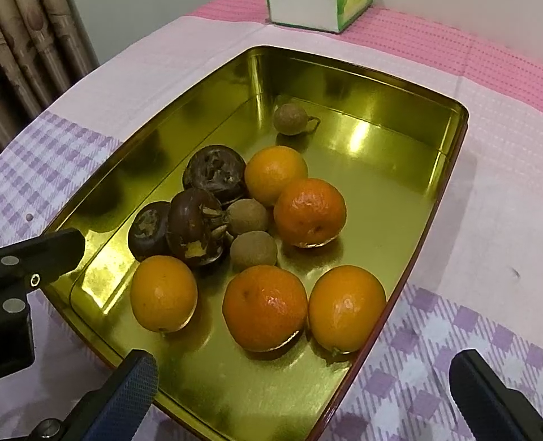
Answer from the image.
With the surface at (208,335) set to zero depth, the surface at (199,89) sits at 5.7 centimetres.
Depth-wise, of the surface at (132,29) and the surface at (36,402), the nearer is the surface at (36,402).
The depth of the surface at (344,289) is 14.6 centimetres.
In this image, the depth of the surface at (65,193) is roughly 25.0 centimetres.
